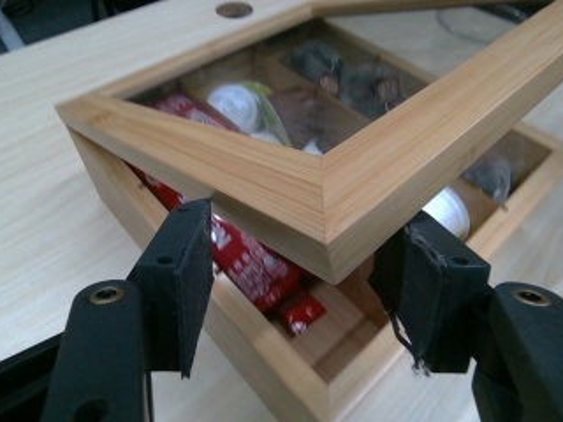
The distance from the camera to the spot at (451,385) comes out to 8.8 inches.
The Euclidean distance from the spot at (220,315) to the spot at (282,392) measures 1.7 inches.
From where the picture was taken, the spot at (247,269) is about 7.0 inches away.
From the look of it, the spot at (282,392) is 6.3 inches from the camera.
In camera coordinates, the spot at (287,115) has a depth of 9.6 inches.
The spot at (521,243) has a depth from the camera of 11.3 inches.
The estimated depth of the spot at (139,48) from the camera is 17.0 inches.
In camera coordinates, the spot at (220,315) has a depth of 6.9 inches.
